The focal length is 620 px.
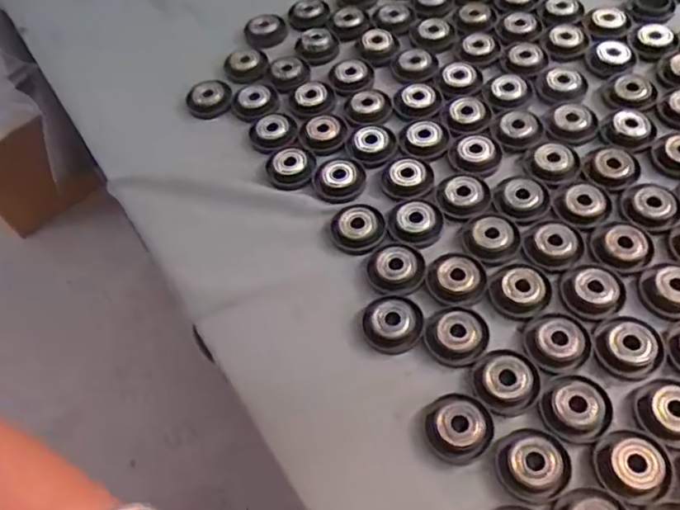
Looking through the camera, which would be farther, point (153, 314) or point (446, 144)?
point (153, 314)

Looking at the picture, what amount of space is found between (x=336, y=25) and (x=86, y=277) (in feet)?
3.314

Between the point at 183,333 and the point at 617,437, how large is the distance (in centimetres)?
95.4

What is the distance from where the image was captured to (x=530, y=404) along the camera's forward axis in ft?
0.984

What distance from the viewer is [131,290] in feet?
4.015

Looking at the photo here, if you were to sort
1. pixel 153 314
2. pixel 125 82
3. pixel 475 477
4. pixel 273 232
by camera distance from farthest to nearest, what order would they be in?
pixel 153 314 → pixel 125 82 → pixel 273 232 → pixel 475 477

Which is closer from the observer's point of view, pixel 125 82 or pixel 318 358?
pixel 318 358

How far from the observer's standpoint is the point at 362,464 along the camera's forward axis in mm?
298

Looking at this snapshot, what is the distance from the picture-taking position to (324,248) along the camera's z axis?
36.8 centimetres

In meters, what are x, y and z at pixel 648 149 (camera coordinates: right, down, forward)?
(0.186, -0.063, 0.377)

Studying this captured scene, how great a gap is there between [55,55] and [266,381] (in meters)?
0.399

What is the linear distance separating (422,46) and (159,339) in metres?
0.873

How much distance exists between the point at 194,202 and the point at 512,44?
24.7cm

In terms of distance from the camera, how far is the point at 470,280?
0.337 metres

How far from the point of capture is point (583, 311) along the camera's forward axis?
1.067 ft

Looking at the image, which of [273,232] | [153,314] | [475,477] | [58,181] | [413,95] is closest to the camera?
[475,477]

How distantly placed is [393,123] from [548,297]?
15.8 cm

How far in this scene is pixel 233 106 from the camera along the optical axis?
436 mm

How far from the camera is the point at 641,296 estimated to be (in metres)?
0.328

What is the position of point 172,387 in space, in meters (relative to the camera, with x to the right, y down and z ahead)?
(-0.315, 0.250, 1.179)

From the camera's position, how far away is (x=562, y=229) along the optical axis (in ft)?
1.150

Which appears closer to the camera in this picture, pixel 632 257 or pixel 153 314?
pixel 632 257

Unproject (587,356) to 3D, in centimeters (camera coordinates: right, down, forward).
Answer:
(12.3, 5.1, 31.0)
